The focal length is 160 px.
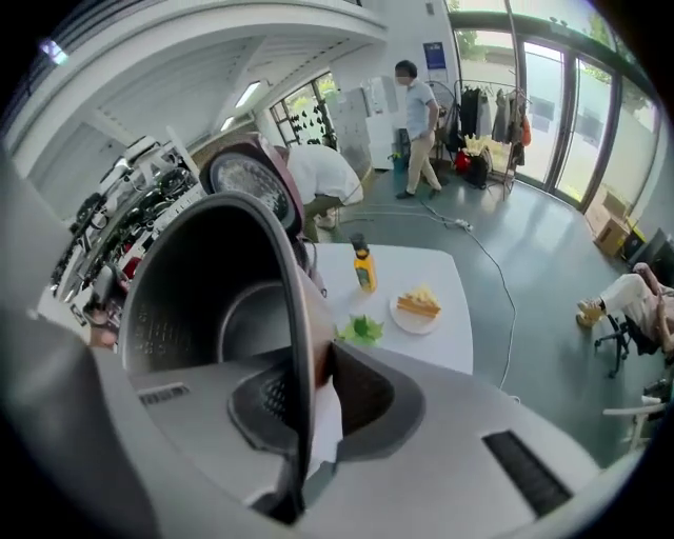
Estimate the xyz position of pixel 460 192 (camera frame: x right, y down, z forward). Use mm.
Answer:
(1758, -1015, 1779)

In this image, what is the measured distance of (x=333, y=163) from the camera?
3.693 ft

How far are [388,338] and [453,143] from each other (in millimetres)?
3134

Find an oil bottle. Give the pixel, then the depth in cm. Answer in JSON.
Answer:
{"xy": [362, 265], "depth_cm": 38.8}

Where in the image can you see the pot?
(210, 306)

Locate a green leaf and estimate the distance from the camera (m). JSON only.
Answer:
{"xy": [362, 328], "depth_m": 0.342}

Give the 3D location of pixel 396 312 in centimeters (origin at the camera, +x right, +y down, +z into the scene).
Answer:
(16.7, 13.1, 41.0)

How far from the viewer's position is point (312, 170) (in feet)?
3.633

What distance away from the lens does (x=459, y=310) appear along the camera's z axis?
14.12 inches

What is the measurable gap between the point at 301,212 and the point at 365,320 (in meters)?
0.291

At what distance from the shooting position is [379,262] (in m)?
0.540

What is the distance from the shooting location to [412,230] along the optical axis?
1626 mm

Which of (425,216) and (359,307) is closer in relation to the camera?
(359,307)

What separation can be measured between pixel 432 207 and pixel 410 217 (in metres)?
0.343

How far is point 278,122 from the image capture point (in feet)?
14.035

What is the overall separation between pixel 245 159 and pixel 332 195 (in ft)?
3.539

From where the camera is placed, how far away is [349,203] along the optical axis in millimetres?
1334

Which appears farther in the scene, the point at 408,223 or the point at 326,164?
the point at 408,223

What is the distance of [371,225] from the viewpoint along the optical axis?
1865 mm

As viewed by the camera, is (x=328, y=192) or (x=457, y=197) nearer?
(x=328, y=192)
